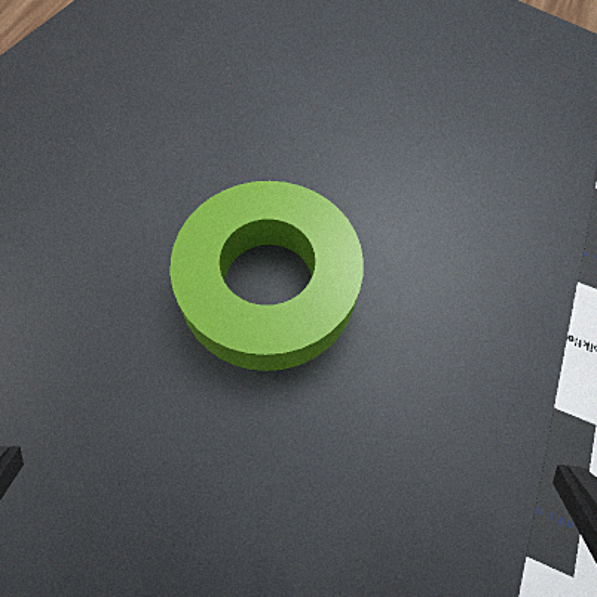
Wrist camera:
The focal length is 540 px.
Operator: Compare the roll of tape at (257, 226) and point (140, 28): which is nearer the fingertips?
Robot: roll of tape at (257, 226)
